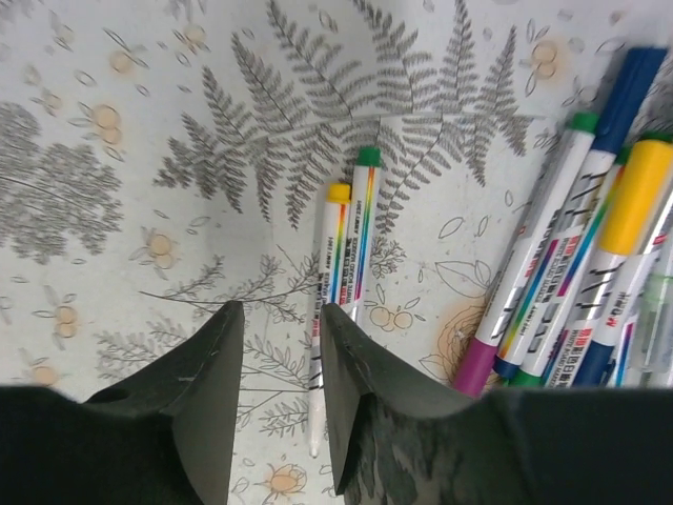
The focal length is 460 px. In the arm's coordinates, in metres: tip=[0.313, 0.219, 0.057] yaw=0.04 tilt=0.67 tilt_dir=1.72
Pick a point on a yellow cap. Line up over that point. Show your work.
Yellow cap: pixel (646, 168)
Where the gripper would land: (294, 272)
Error right in the image ≈ 0.130 m
Error up in the image ≈ 0.046 m
Image right, in the arm's axes = (cos(yaw), sin(yaw)) = (cos(0.04), sin(0.04)) = (0.999, 0.040)
Image up, in the arm's axes = (-sin(yaw), cos(yaw)) = (-0.040, 0.999)
Move = error right · image right + error up · image up = 0.130 · (0.999, 0.040) + 0.046 · (-0.040, 0.999) = (0.128, 0.051) m
Target = tip + move = (0.313, 0.219) + (0.128, 0.051) = (0.441, 0.270) m
Distance to move = √(0.128² + 0.051²) = 0.138 m
Lined up before moving (within 0.02 m)? 0.138 ≥ 0.02, so no
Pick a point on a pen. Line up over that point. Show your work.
Pen: pixel (337, 205)
Where the gripper would land: (294, 272)
Error right in the image ≈ 0.018 m
Error up in the image ≈ 0.031 m
Image right, in the arm's axes = (cos(yaw), sin(yaw)) = (cos(0.04), sin(0.04)) = (0.999, 0.040)
Image up, in the arm's axes = (-sin(yaw), cos(yaw)) = (-0.040, 0.999)
Move = error right · image right + error up · image up = 0.018 · (0.999, 0.040) + 0.031 · (-0.040, 0.999) = (0.017, 0.032) m
Target = tip + move = (0.313, 0.219) + (0.017, 0.032) = (0.330, 0.251) m
Distance to move = √(0.017² + 0.032²) = 0.036 m
Lined up before moving (within 0.02 m)? 0.036 ≥ 0.02, so no
